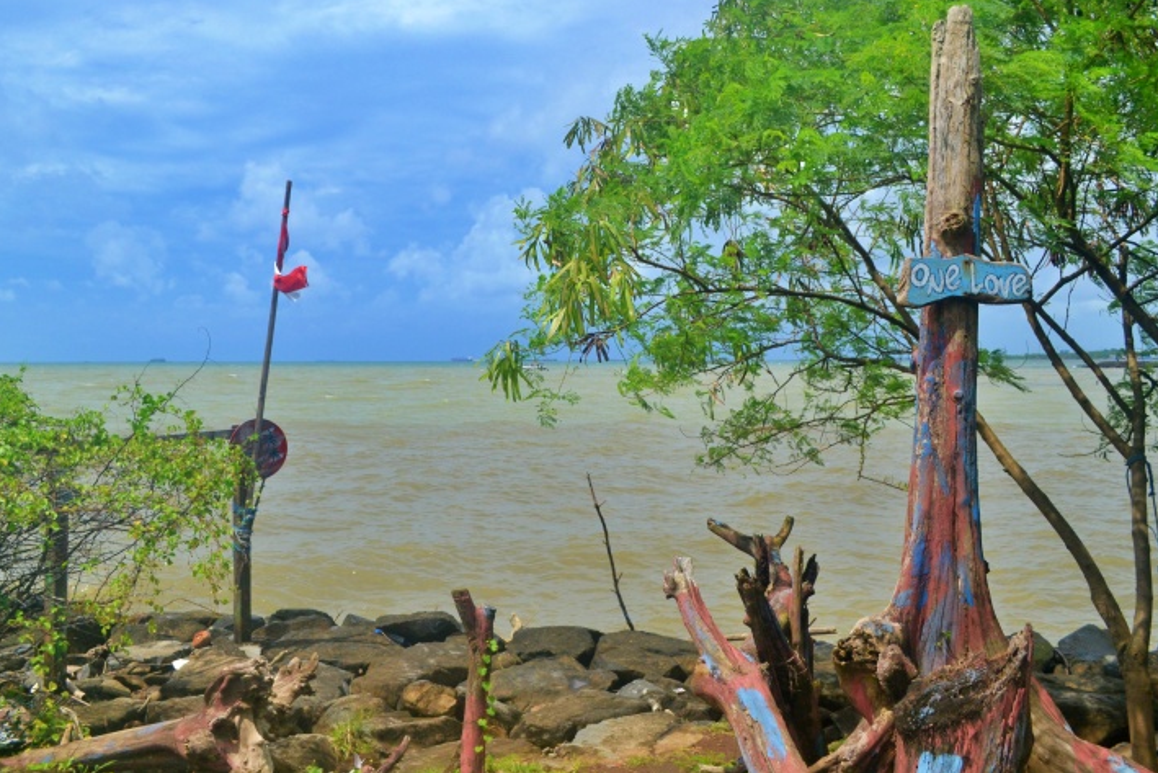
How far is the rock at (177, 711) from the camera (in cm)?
721.9
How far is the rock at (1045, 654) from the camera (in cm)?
1021.9
